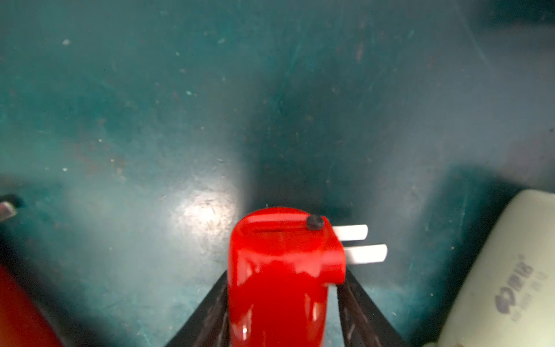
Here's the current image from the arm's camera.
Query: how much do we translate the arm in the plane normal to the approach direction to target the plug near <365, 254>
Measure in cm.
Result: 3.8 cm right and 1.4 cm up.
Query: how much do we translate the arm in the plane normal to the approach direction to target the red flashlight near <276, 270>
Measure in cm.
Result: 0.3 cm left and 3.1 cm up.
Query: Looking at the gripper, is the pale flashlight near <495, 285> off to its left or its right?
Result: Right.
